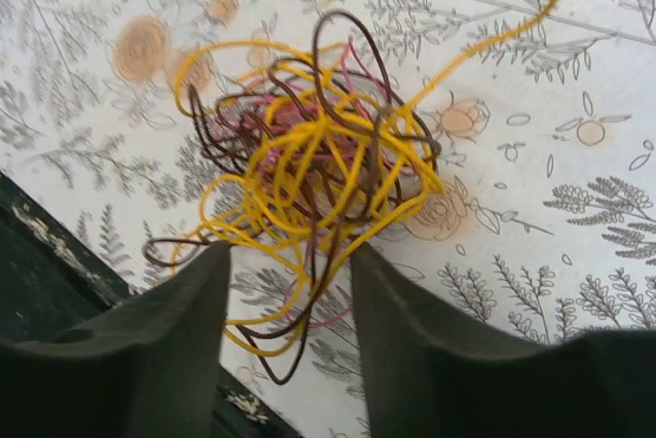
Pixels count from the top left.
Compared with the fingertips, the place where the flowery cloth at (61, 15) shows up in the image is higher.
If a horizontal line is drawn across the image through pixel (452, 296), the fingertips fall above it.
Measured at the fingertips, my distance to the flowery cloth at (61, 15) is 25 cm.
